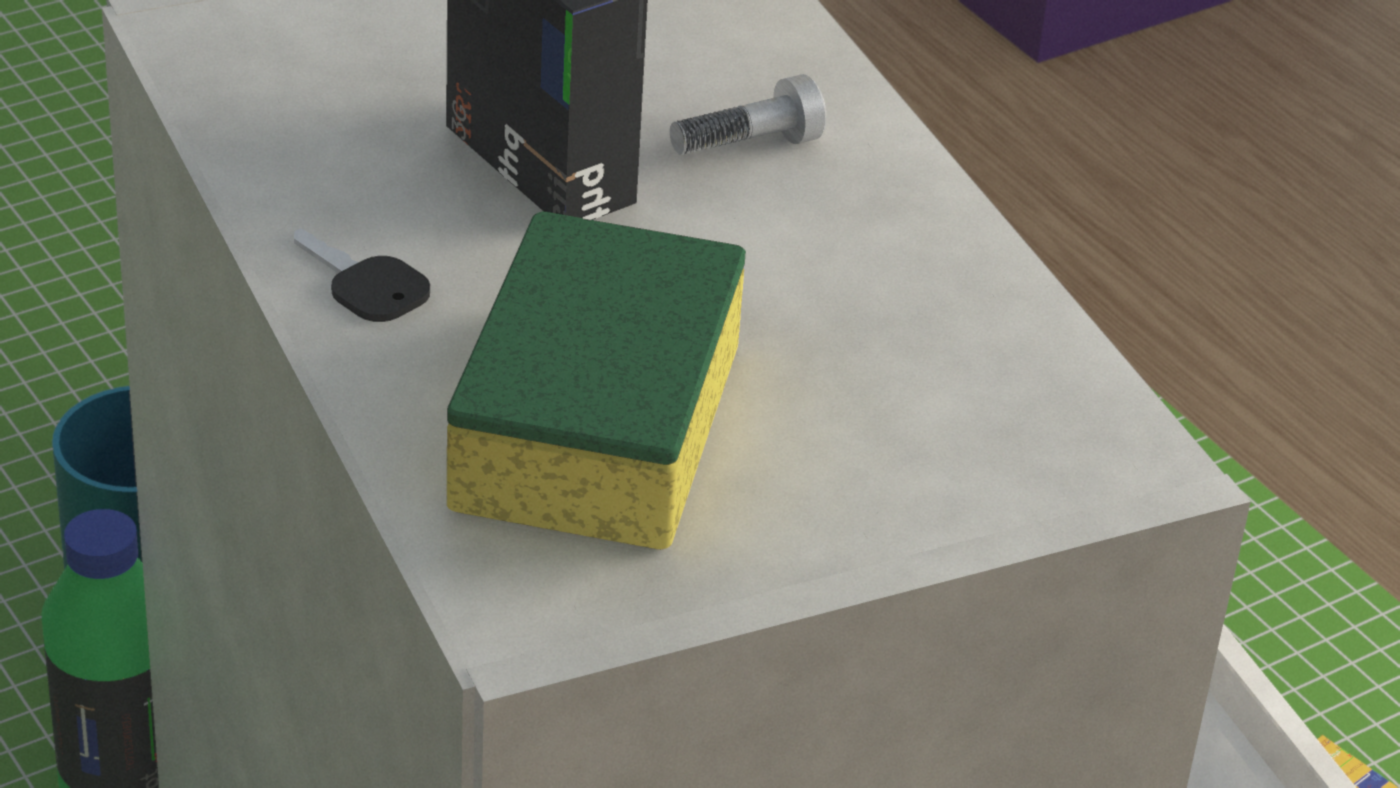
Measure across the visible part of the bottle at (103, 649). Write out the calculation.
Real size ≈ 4.6 cm
Edge pixels: (45, 654), (148, 646)
Size in pixels = √((148 - 45)² + (654 - 646)²) = 103 px
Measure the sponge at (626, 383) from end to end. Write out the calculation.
Real size ≈ 7.8 cm
Edge pixels: (470, 355), (719, 401)
Size in pixels = √((719 - 470)² + (401 - 355)²) = 253 px
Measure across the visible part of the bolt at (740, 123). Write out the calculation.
Real size ≈ 5.4 cm
Edge pixels: (671, 141), (824, 102)
Size in pixels = √((824 - 671)² + (141 - 102)²) = 158 px
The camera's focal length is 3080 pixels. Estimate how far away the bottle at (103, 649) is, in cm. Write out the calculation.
Depth = focal length · real size / size in pixels = 3080 · 4.6 / 103 = 137.6 cm
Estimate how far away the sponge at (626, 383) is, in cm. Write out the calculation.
Depth = focal length · real size / size in pixels = 3080 · 7.8 / 253 = 95.0 cm
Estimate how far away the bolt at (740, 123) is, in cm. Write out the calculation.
Depth = focal length · real size / size in pixels = 3080 · 5.4 / 158 = 105.3 cm
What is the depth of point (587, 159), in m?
1.00
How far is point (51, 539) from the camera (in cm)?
151.7
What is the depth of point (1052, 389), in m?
0.96
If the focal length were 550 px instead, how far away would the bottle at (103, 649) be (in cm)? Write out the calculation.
Depth = focal length · real size / size in pixels = 550 · 4.6 / 103 = 24.6 cm
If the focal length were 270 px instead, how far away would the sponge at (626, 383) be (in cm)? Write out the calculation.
Depth = focal length · real size / size in pixels = 270 · 7.8 / 253 = 8.3 cm
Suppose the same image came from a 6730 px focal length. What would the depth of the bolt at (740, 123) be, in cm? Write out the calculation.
Depth = focal length · real size / size in pixels = 6730 · 5.4 / 158 = 230.0 cm
